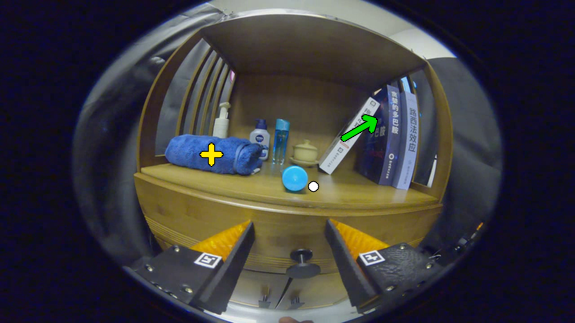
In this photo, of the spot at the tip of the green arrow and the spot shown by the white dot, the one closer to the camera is the spot shown by the white dot.
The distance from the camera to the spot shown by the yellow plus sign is 20 cm.
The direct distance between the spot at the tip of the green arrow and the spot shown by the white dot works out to 29 cm.
